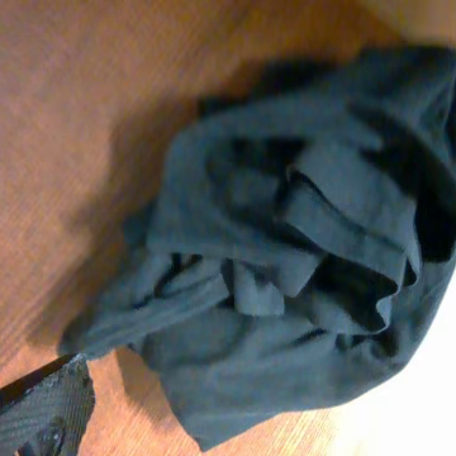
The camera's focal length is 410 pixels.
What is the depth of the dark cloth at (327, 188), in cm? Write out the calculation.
Actual span ≈ 28.7 cm
Edge pixels: (189, 432), (407, 47)
Span in pixels = √((407 − 189)² + (432 − 47)²) = 442 px
Distance = focal length × actual span ÷ span in pixels = 410 × 28.7 ÷ 442 = 26.6 cm
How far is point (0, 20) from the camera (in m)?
0.273
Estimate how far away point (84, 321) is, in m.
0.248
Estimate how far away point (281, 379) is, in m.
0.271
